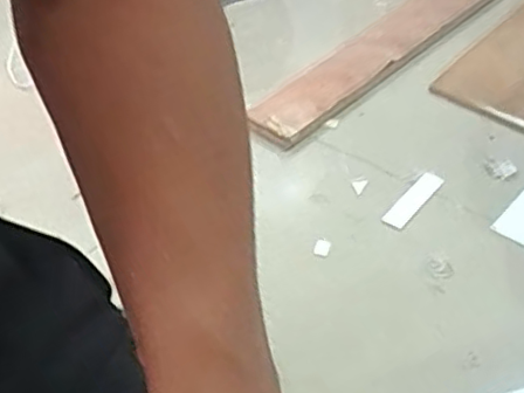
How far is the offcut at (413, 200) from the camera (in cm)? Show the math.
Edges: (435, 174), (389, 226)
Physical size ≈ 8.6 cm
Apparent size = sqrt((435 - 389)^2 + (226 - 174)^2) = 69 px
Focal length ≈ 720 px
Distance from the camera = focal length * physical size / apparent size = 720 * 8.6 / 69 = 89.7 cm
